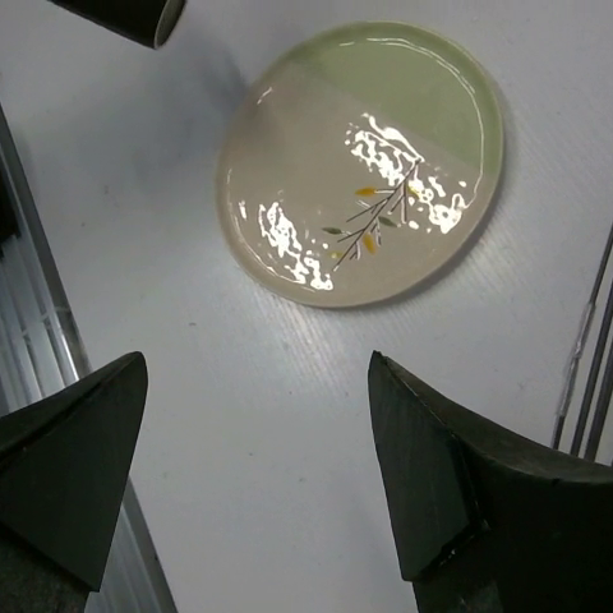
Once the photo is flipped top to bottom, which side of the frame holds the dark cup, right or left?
left
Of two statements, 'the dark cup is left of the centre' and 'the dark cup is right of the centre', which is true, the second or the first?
the first
